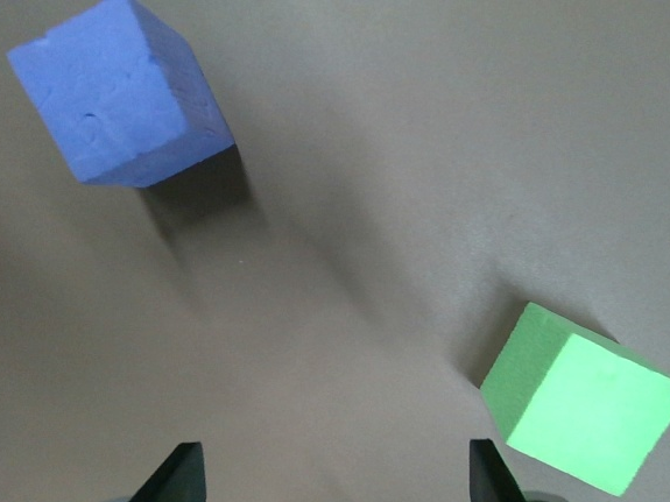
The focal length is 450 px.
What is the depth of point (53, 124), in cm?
19.5
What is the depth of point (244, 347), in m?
0.266
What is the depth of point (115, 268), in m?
0.262
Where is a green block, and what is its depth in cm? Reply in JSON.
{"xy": [572, 398], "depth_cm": 20.0}
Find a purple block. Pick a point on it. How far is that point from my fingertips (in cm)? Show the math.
Where the fingertips would meet: pixel (337, 445), depth ≈ 16.4 cm
Purple block: pixel (114, 82), depth ≈ 19.1 cm
Forward = object depth - fingertip depth = 19.1 - 16.4 = 2.7 cm
Right of the fingertips ≈ -9.7 cm
Down from the fingertips ≈ -14.5 cm
Straight-line distance = sqrt(forward^2 + right^2 + down^2) = sqrt(2.7^2 + (-9.7)^2 + (-14.5)^2) = 17.7 cm
